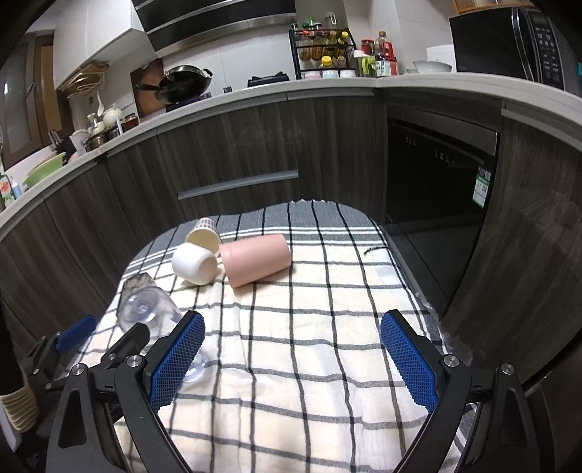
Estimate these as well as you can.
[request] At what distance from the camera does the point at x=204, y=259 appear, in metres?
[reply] 0.355 m
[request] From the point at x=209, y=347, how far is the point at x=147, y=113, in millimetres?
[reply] 1613 mm
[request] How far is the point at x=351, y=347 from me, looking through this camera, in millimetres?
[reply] 247 mm
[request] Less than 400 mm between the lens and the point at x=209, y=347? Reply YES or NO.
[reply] YES
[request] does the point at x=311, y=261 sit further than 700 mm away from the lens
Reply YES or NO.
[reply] NO
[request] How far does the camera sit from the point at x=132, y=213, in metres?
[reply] 1.025 m
